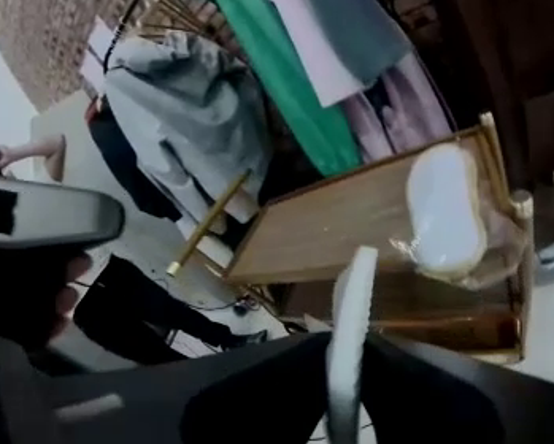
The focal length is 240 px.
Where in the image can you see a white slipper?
[356, 305]

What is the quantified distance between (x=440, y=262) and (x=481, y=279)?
0.046m

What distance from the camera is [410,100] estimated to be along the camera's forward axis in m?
0.444

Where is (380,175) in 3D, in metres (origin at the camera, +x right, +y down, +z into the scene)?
(0.216, -0.102, 0.474)

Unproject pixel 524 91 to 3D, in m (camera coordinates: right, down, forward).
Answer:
(0.400, -0.233, 0.232)

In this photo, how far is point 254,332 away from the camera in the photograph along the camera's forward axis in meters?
1.550

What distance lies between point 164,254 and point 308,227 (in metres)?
1.328

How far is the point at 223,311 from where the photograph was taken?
6.381 ft

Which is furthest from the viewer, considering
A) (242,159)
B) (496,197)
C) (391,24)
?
(242,159)

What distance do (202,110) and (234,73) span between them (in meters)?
0.206

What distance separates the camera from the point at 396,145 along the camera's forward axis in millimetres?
553

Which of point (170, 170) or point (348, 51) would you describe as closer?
point (348, 51)

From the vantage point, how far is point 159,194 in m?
0.981

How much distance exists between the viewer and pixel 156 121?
0.714 m

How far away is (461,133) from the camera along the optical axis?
343 millimetres

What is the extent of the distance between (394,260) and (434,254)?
0.215 feet

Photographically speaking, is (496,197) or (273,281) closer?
(496,197)

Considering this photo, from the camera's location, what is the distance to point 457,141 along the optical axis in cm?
34.5
